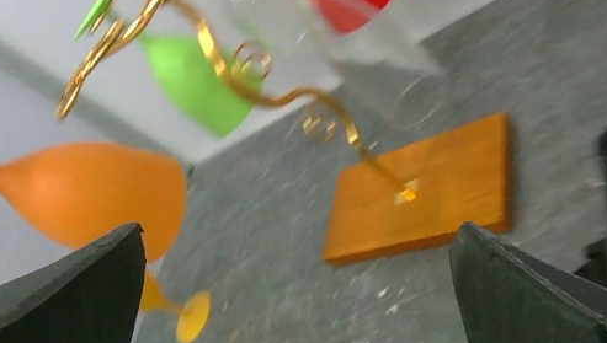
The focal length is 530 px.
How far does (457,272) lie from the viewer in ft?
0.469

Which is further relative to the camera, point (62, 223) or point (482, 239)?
point (62, 223)

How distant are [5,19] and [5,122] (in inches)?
6.59

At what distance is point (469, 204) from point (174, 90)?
0.957 ft

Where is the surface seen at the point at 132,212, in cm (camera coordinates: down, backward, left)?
(2.7, -35.5, 11.4)

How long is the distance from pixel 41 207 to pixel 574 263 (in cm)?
37.3

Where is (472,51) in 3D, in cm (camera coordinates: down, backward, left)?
(-13.8, -61.0, -19.4)

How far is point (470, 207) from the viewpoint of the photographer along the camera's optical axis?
466 mm

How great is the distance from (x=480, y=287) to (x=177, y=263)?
800 mm

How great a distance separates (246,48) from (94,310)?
1.168 ft

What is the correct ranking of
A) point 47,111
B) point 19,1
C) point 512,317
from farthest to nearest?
1. point 47,111
2. point 19,1
3. point 512,317

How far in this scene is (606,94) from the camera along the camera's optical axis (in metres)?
0.451

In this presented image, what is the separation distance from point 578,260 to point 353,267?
0.230 metres

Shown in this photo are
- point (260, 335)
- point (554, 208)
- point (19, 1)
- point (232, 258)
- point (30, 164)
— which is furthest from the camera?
point (19, 1)

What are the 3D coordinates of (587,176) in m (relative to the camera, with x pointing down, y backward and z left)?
(0.004, -0.423, -0.227)

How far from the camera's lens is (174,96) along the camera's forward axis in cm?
50.9

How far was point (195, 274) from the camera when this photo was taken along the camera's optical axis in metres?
0.813

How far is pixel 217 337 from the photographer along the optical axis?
2.238 ft

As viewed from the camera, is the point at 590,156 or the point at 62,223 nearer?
the point at 62,223

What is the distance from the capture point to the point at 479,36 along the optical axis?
61.5 cm

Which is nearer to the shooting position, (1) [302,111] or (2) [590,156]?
(2) [590,156]

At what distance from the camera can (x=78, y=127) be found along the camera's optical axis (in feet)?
3.184

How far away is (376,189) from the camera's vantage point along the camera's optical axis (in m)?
0.573
